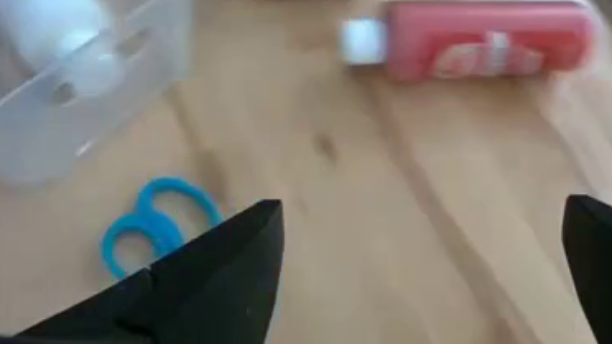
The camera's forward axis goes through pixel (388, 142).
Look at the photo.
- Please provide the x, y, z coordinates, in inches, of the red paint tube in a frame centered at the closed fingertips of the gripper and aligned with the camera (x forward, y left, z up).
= (8.4, -0.7, 3.1)
